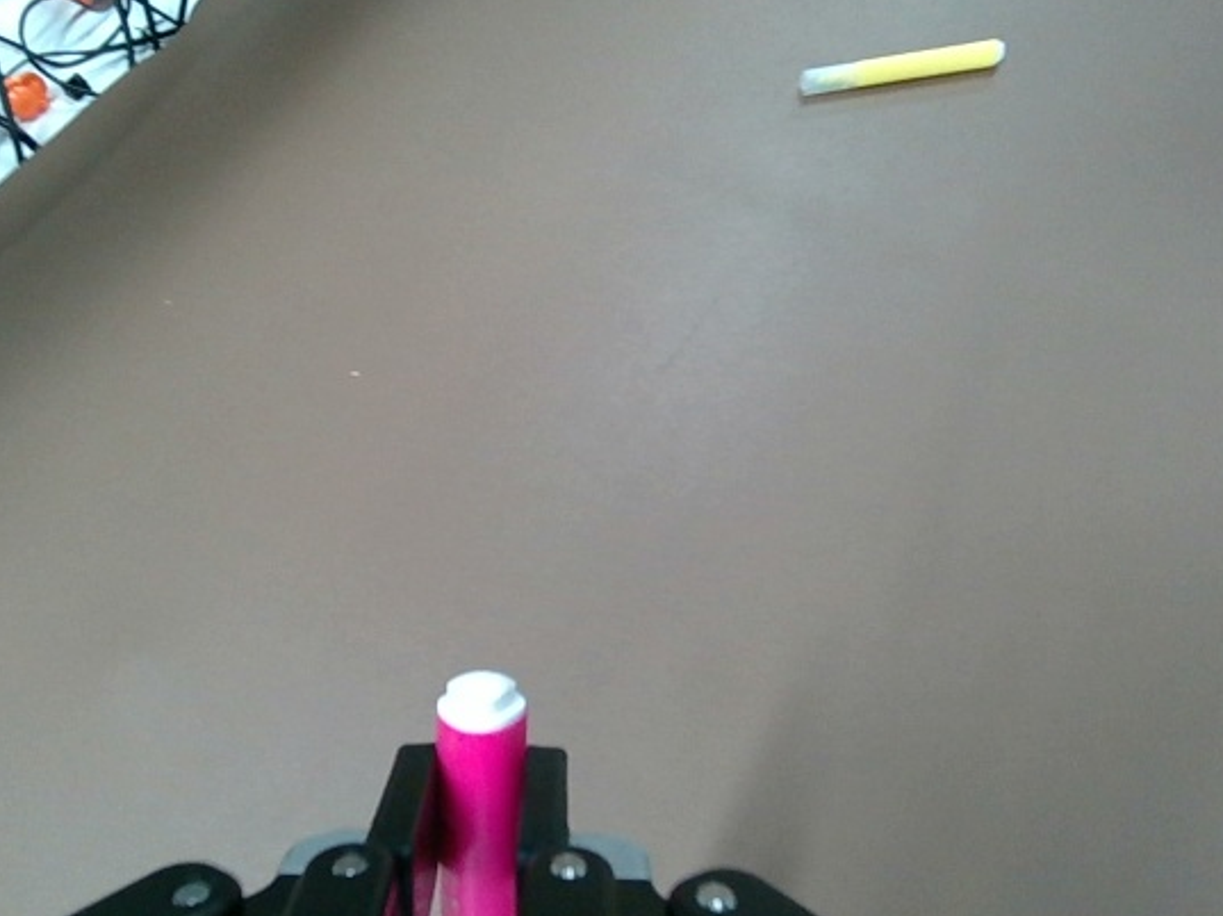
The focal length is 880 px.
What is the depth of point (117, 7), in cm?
65.7
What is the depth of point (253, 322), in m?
0.516
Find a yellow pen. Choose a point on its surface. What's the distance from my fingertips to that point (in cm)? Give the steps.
Where the fingertips would meet: at (484, 803), depth ≈ 16.4 cm
Yellow pen: at (975, 55), depth ≈ 56.7 cm
Forward = object depth − fingertip depth = 56.7 − 16.4 = 40.3 cm
Right of the fingertips ≈ 29.2 cm
Down from the fingertips ≈ -33.7 cm
Total distance = √(forward² + right² + down²) = √(40.3² + 29.2² + (-33.7)²) = 60.1 cm
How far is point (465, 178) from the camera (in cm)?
55.7
